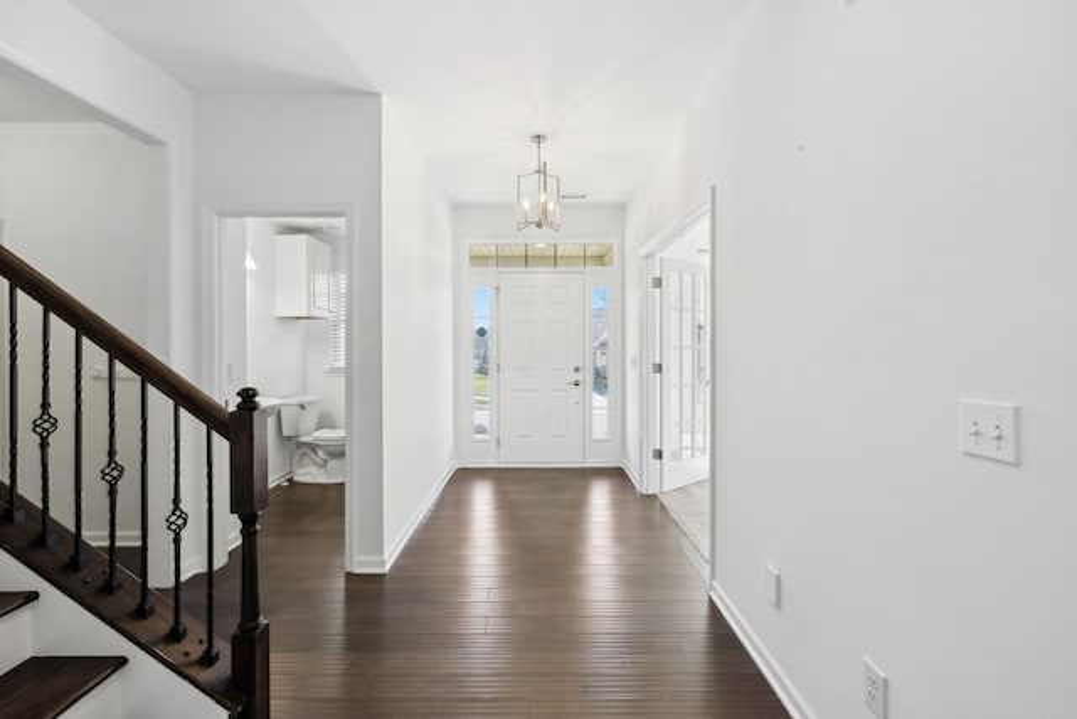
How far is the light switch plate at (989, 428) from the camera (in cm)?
116.8
